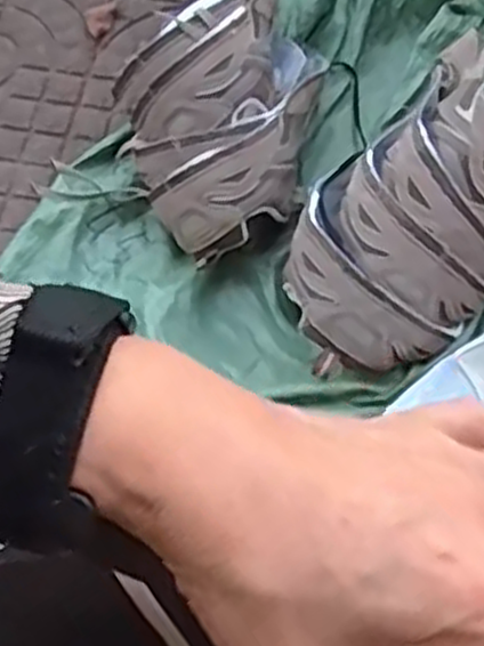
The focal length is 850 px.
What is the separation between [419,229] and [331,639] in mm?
548

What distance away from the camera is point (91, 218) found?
0.866 m

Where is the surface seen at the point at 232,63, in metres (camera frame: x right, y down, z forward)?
(-0.009, -0.231, 0.752)

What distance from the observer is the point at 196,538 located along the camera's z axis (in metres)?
0.195

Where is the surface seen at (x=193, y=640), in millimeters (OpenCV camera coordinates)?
(-15, 95, 258)

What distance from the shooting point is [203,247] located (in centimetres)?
78.4

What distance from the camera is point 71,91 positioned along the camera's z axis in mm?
954

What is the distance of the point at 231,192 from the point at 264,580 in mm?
585

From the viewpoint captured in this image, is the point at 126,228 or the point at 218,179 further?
the point at 126,228

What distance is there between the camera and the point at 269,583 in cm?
19.6

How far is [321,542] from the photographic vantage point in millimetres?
199

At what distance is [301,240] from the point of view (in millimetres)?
731

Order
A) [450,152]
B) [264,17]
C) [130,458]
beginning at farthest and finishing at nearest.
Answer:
[264,17]
[450,152]
[130,458]

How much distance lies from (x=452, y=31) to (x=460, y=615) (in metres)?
0.792

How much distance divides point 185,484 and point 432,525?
2.47 inches

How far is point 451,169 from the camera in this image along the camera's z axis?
70.2cm

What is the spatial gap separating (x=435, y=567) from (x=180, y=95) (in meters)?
0.627

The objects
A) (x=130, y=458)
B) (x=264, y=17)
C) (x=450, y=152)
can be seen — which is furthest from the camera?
(x=264, y=17)

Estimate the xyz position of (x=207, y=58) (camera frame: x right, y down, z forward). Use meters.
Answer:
(-0.031, -0.235, 0.753)

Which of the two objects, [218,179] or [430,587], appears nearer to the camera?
[430,587]

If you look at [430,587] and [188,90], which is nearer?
[430,587]

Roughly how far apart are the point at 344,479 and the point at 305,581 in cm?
2.6

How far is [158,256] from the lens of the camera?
2.811 feet
